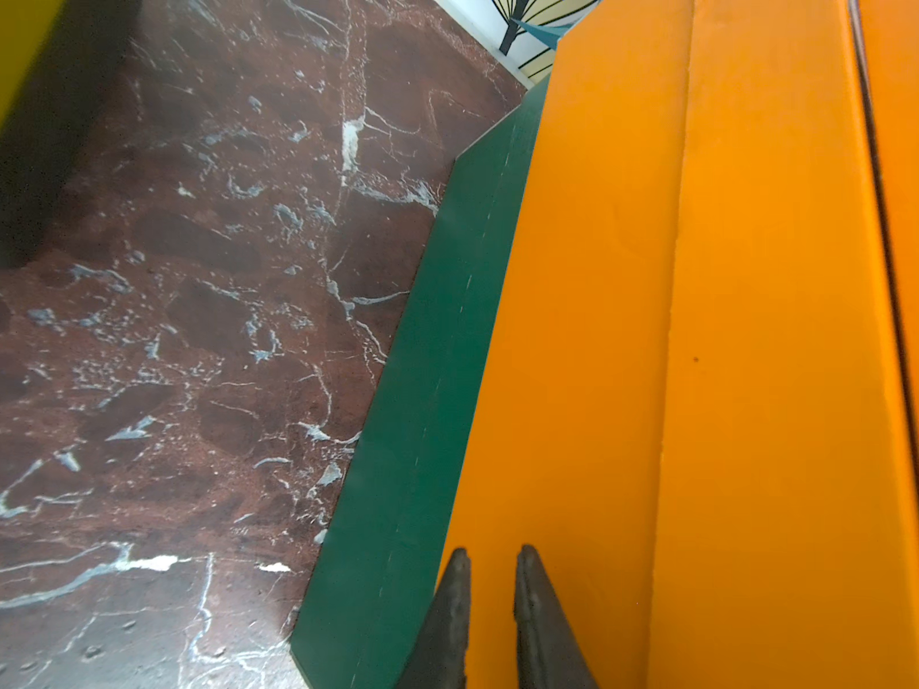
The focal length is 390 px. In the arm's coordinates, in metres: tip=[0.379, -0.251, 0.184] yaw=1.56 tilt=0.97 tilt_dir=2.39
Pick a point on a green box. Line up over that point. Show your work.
Green box: pixel (418, 417)
Spot straight below the gripper: (281, 484)
Error right in the image ≈ 0.041 m
Error up in the image ≈ 0.033 m
Image right, in the arm's axes = (cos(yaw), sin(yaw)) = (cos(1.56), sin(1.56)) = (0.011, 1.000)
Image up, in the arm's axes = (-sin(yaw), cos(yaw)) = (-1.000, 0.011)
Move = error right × image right + error up × image up = 0.041 × (0.011, 1.000) + 0.033 × (-1.000, 0.011) = (-0.033, 0.041) m
Target = tip + move = (0.379, -0.251) + (-0.033, 0.041) = (0.346, -0.210) m
Length of the move = √((-0.033)² + 0.041²) = 0.053 m
Already lined up (within 0.02 m)? 0.053 ≥ 0.02, so no
